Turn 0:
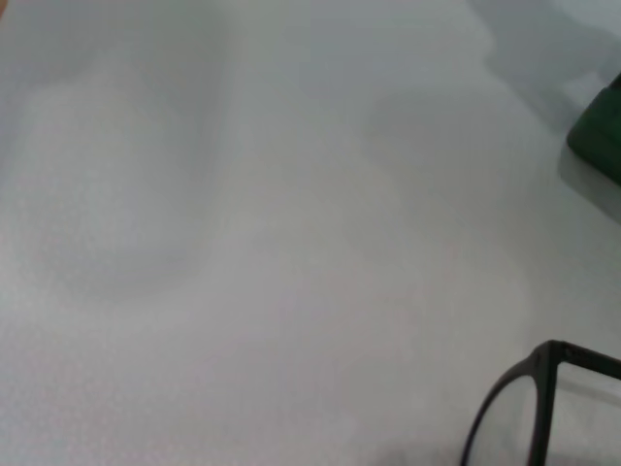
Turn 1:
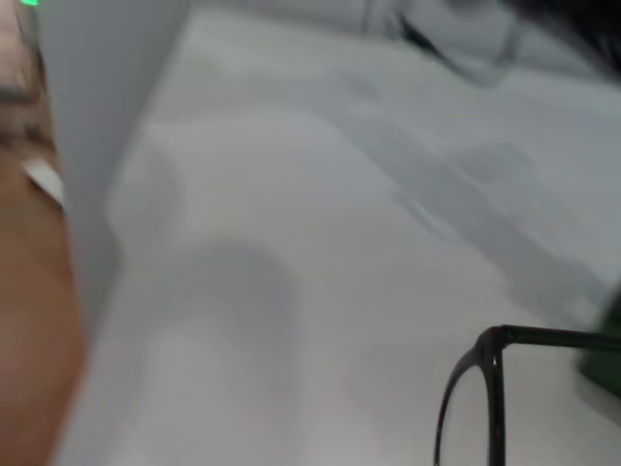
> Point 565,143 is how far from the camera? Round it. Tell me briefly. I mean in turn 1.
Somewhere near 62 cm.
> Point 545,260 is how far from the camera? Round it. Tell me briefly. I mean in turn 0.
26 cm from the camera.
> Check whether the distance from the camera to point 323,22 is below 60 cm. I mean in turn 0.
Yes
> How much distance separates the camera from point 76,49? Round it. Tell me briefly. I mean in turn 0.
The depth is 28 cm.
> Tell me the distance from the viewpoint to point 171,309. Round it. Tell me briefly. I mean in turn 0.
Close to 23 cm.
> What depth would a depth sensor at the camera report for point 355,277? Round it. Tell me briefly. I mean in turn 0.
Roughly 24 cm from the viewpoint.
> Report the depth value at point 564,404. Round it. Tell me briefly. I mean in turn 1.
Close to 36 cm.
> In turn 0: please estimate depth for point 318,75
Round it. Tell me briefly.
The camera is 29 cm from point 318,75.
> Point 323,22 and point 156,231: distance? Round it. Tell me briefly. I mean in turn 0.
~15 cm
